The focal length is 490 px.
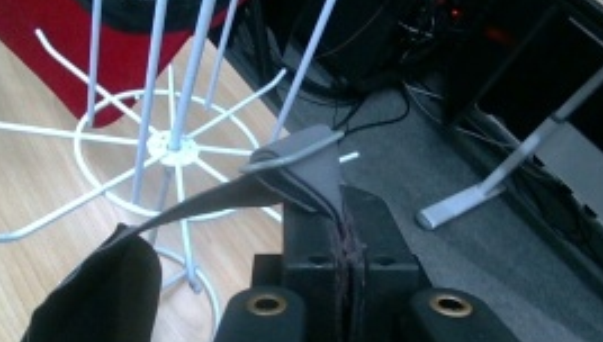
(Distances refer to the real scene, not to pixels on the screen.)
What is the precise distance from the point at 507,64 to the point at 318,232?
1568 millimetres

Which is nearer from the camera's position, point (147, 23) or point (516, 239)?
point (147, 23)

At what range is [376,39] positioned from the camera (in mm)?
1669

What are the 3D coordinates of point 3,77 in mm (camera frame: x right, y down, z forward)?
(-320, -100, 517)

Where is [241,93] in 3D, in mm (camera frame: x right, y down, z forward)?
(-80, -102, 658)

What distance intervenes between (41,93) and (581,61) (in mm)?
1863

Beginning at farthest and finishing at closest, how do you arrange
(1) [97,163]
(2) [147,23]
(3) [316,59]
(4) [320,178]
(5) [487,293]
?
(3) [316,59]
(5) [487,293]
(1) [97,163]
(2) [147,23]
(4) [320,178]

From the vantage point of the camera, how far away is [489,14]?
1.885m

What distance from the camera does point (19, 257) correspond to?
393 millimetres

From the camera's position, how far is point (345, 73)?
5.865 ft

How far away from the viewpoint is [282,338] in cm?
6.4

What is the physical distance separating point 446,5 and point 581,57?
51.5 centimetres

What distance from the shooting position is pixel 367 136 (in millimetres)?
1751

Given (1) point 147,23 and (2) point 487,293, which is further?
(2) point 487,293

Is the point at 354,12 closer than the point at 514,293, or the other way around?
the point at 514,293

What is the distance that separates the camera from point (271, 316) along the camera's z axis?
0.069 m

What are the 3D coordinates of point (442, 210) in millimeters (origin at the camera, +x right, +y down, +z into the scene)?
(451, 129, 1591)

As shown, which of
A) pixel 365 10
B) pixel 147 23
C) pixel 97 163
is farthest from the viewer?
pixel 365 10

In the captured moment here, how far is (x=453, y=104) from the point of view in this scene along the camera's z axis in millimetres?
1755

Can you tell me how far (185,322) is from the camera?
0.412 meters

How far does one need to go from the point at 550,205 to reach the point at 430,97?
0.635m

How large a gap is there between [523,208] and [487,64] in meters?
0.560

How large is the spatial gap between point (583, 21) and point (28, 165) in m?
0.956
